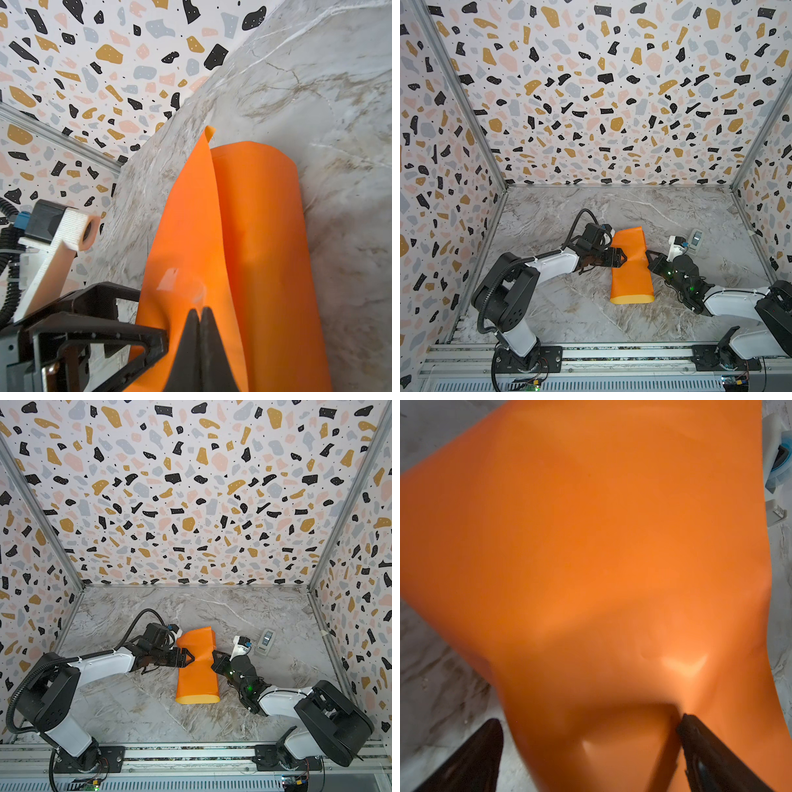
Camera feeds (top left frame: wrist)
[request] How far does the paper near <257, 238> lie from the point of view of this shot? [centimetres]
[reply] 13.5 cm
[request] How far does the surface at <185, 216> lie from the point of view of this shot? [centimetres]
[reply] 18.3 cm
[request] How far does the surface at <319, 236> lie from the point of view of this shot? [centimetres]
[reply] 17.3 cm
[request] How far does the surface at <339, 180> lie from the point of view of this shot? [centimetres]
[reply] 17.7 cm
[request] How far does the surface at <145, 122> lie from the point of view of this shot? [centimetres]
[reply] 66.2 cm
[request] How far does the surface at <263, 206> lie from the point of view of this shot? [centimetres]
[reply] 14.7 cm
